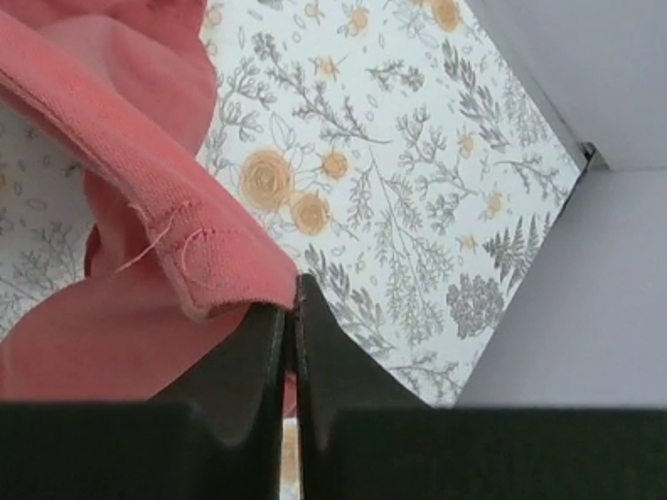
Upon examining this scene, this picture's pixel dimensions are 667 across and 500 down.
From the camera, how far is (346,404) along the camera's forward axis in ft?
0.258

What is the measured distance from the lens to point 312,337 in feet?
0.340

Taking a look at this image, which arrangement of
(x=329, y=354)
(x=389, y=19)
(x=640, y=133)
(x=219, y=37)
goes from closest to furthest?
(x=329, y=354) < (x=219, y=37) < (x=389, y=19) < (x=640, y=133)

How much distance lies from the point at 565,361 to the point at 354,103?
26.9cm

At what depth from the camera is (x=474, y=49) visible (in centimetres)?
53.3

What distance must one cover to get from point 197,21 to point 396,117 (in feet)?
0.574

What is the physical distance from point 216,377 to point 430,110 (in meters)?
0.447

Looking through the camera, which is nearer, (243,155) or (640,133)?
(243,155)

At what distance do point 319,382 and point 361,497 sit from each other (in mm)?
54

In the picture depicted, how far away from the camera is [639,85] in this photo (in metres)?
0.555

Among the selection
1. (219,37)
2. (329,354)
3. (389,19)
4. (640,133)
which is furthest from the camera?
(640,133)

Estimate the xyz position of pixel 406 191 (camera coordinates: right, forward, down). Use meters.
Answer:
(0.054, 0.498, -0.045)

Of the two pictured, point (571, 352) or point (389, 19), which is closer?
point (389, 19)

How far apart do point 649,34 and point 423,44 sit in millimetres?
174

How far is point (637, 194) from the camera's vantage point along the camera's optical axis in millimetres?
623

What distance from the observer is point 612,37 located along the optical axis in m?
0.528

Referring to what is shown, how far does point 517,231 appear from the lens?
22.66 inches

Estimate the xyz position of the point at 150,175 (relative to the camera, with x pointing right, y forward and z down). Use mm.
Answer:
(-37, 130, -15)

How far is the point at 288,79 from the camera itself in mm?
431

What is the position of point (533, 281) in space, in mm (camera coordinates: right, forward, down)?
(178, 604, 28)

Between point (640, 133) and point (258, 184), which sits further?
point (640, 133)

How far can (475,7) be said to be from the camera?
1.791 ft

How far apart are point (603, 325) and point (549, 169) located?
0.144 metres
